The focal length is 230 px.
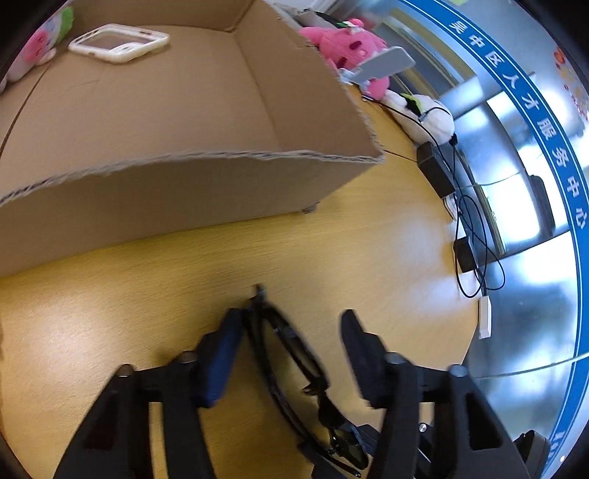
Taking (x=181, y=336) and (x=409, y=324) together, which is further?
(x=409, y=324)

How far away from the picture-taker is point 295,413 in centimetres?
11.9

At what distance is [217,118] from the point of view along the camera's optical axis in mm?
154

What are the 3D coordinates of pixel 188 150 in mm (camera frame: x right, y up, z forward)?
(-71, 72, 134)

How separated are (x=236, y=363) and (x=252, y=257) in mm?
66

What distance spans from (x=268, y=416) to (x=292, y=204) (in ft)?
0.445

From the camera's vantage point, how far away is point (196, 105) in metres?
0.147

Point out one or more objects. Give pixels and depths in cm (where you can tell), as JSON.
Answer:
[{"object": "open cardboard box", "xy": [184, 111], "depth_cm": 13.9}, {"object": "white plush", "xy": [427, 118], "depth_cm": 35.5}, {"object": "pink plush", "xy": [346, 48]}, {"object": "pig plush", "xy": [33, 52]}, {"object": "white phone case", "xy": [118, 46]}]

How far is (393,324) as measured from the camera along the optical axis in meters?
0.199

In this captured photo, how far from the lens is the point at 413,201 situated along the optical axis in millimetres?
310

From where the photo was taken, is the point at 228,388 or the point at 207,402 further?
the point at 228,388

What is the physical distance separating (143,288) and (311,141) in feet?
0.485

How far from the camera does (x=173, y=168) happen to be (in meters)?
0.052

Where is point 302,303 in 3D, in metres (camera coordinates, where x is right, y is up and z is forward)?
(0.008, -0.034, 0.152)

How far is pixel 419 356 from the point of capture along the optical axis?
21.3cm

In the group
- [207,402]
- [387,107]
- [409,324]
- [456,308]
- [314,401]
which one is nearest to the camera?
[207,402]

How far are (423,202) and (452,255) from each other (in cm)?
12.9

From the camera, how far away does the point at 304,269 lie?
0.528 feet
